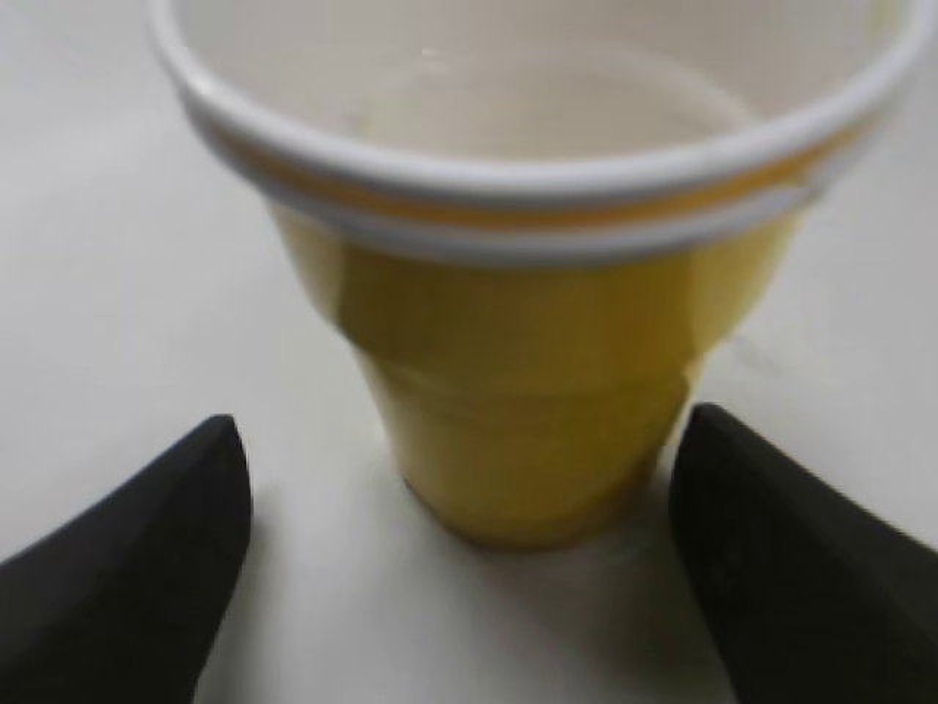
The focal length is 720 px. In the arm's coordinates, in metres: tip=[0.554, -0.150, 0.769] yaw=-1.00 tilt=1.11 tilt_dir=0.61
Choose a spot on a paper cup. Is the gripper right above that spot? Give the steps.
Paper cup: at (513, 294)
Where the gripper would land: (466, 482)
Offset right in the picture ≈ 0.009 m
Offset up in the picture ≈ -0.018 m (measured parallel to the ground, though from here the point appears above the landing spot)
Picture right, in the arm's axes = (cos(yaw), sin(yaw)) = (cos(-1.00), sin(-1.00)) = (0.540, -0.841)
Picture up, in the arm's axes = (-sin(yaw), cos(yaw)) = (0.841, 0.540)
Move = offset right · picture right + offset up · picture up = 0.009 · (0.540, -0.841) + (-0.018) · (0.841, 0.540) = (-0.010, -0.017) m
Goal = tip + move = (0.554, -0.150) + (-0.010, -0.017) = (0.544, -0.167) m
Length of the move = √((-0.010)² + (-0.017)²) = 0.01972 m
Lined up (within 0.02 m)? 0.01972 < 0.02, so yes
